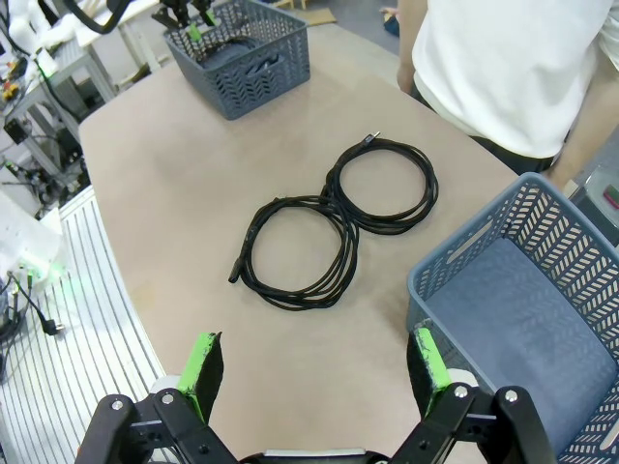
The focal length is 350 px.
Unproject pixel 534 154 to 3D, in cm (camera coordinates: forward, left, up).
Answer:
(49.8, -38.3, 14.5)

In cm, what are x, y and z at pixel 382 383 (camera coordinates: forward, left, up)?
(37.7, -8.5, -16.7)

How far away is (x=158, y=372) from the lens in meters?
0.549

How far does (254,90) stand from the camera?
61.4 centimetres

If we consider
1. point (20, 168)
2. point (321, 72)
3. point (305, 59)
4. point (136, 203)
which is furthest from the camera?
point (20, 168)

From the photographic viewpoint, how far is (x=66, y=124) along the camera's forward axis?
1582mm

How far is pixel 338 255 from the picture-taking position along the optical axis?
0.442 m

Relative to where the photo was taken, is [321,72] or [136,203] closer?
[136,203]

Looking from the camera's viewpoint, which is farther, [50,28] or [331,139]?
[50,28]

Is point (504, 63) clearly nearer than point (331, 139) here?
Yes

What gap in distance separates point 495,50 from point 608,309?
0.400 metres

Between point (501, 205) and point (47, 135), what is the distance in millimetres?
2305

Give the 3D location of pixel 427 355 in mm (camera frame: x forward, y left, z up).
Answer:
(111, -41, -40)

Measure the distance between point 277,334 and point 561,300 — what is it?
385 mm

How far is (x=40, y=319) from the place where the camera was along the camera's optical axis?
0.581 metres

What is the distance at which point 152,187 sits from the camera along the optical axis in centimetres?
58.6

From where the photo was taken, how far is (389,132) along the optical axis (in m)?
0.570

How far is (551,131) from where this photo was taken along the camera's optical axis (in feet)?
1.519

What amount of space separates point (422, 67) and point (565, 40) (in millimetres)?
289

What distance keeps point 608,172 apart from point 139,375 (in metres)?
1.611

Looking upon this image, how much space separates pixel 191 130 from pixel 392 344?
0.537 m

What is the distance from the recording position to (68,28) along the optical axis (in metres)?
1.253

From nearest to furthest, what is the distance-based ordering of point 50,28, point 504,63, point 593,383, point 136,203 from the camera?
point 593,383
point 504,63
point 136,203
point 50,28
